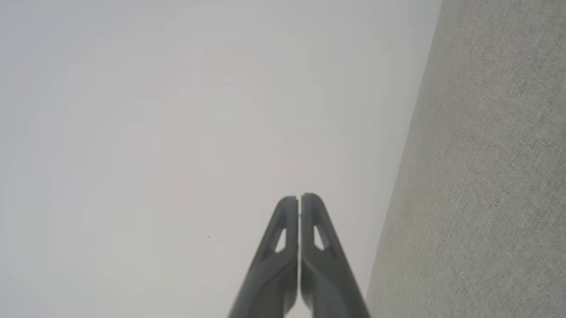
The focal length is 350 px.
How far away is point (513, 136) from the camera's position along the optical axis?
20.6 cm

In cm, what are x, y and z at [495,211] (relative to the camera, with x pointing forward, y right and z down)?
(22.2, 13.9, 3.4)

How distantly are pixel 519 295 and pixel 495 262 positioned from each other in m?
0.027

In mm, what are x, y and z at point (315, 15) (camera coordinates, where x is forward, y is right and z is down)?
(470, 45, -198)

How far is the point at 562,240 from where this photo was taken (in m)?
0.167

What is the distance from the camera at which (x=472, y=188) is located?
0.252m

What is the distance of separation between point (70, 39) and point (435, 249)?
0.511m

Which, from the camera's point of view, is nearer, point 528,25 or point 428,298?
point 528,25

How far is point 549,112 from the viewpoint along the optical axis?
17.6cm

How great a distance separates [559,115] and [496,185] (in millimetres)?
67

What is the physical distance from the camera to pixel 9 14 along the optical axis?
44.3cm

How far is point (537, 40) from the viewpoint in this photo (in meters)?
0.186

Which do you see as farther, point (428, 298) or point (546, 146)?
point (428, 298)

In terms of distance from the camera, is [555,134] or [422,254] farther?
[422,254]

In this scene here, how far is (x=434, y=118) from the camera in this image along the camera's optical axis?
0.334 meters

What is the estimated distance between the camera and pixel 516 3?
20.7 centimetres

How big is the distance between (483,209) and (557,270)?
0.070 metres

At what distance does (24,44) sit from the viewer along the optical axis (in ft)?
1.518

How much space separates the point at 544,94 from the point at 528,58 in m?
0.027

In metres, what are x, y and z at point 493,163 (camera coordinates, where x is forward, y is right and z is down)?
(0.227, 0.141, 0.003)

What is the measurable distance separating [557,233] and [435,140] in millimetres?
169
